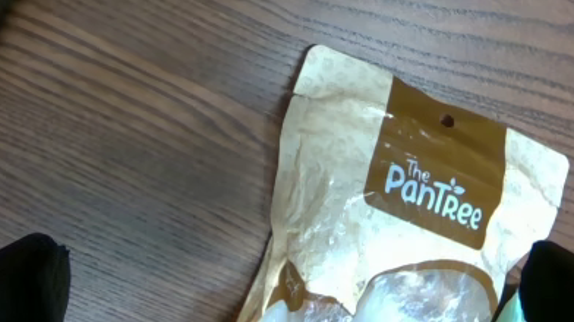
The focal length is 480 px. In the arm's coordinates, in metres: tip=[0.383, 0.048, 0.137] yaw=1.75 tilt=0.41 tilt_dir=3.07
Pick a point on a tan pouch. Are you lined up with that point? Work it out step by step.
Tan pouch: at (419, 191)
Where the gripper would land: (255, 145)
Gap right in the picture ≈ 0.073 m
Gap up in the picture ≈ -0.016 m
Picture right, in the arm's axes = (cos(yaw), sin(yaw)) = (cos(1.75), sin(1.75)) = (-0.178, 0.984)
Picture up, in the arm's axes = (-sin(yaw), cos(yaw)) = (-0.984, -0.178)
Move = gap right × picture right + gap up × picture up = 0.073 × (-0.178, 0.984) + (-0.016) × (-0.984, -0.178) = (0.003, 0.075) m
Goal = tip + move = (0.383, 0.048) + (0.003, 0.075) = (0.386, 0.123) m
Length of the move = √(0.003² + 0.075²) = 0.075 m
Lined up (within 0.02 m)? 0.075 ≥ 0.02, so no
